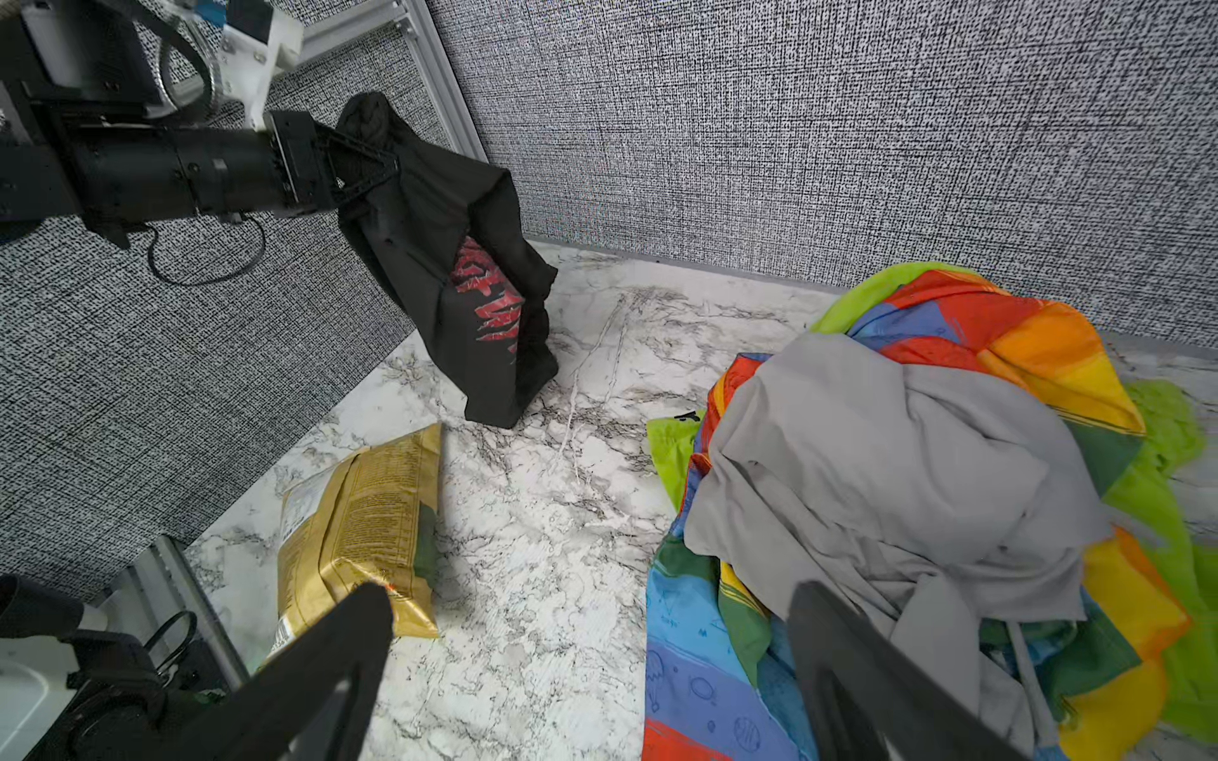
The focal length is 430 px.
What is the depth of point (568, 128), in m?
0.708
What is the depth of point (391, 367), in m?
0.716
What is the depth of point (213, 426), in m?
0.623
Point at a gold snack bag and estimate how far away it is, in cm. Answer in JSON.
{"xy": [357, 524], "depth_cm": 41.6}
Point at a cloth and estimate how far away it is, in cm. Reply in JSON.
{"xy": [433, 228], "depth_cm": 40.5}
